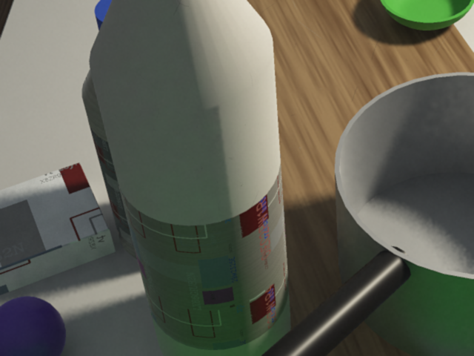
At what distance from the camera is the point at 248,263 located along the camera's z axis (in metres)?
0.515

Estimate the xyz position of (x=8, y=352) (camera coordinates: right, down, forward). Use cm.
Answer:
(-13.9, 10.6, 57.8)

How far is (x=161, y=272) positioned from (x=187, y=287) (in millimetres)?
16

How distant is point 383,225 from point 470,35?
227 millimetres

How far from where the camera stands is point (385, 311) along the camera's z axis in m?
0.583

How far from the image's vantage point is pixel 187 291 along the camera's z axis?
20.64 inches

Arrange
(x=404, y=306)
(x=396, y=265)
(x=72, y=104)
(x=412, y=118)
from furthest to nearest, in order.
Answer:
(x=72, y=104), (x=412, y=118), (x=404, y=306), (x=396, y=265)

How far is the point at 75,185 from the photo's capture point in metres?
0.685

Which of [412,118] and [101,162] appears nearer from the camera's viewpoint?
[101,162]

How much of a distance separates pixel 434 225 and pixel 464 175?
5.4cm

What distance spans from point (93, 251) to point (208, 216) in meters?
0.209

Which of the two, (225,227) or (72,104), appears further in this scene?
(72,104)

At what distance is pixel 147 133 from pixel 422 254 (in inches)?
10.91

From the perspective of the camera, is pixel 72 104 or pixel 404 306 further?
pixel 72 104

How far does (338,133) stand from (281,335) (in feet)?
0.663

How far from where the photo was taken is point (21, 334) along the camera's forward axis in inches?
22.72

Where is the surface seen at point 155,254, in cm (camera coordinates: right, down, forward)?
(-4.3, 4.1, 51.1)

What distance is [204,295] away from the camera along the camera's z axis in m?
0.525

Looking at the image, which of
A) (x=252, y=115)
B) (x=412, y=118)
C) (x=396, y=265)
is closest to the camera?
(x=252, y=115)

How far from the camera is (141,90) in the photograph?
42.4 centimetres

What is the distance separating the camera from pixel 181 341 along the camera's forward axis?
568mm

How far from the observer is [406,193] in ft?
2.242

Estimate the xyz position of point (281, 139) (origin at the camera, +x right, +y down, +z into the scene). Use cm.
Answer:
(3.4, -2.9, 73.6)
